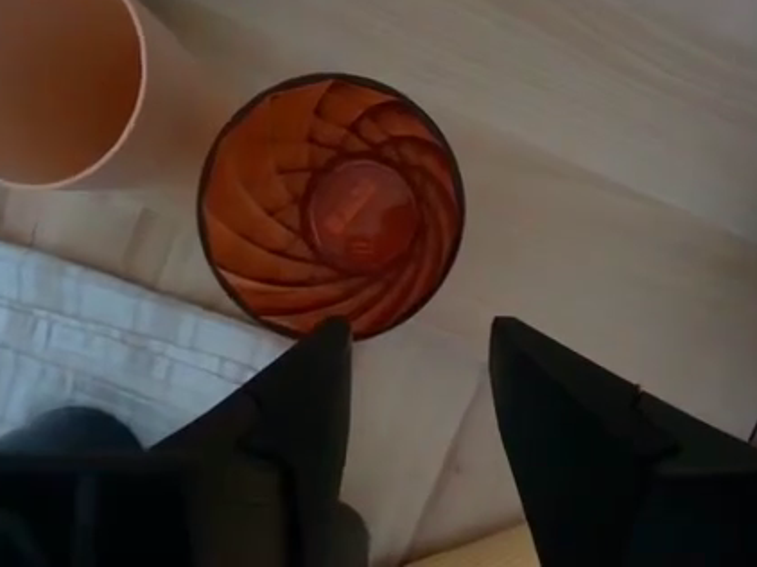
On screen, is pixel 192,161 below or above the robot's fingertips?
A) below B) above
B)
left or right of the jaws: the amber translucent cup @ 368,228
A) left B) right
A)
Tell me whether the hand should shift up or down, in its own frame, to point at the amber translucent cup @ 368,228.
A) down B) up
A)
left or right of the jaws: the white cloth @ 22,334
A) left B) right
A)
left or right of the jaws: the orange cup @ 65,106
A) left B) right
A)
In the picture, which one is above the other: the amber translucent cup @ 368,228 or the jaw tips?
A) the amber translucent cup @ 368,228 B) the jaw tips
A)
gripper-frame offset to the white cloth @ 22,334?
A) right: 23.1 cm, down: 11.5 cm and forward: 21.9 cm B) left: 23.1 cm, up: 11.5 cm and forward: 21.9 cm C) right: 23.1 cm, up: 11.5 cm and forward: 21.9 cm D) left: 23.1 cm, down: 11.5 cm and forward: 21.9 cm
D)
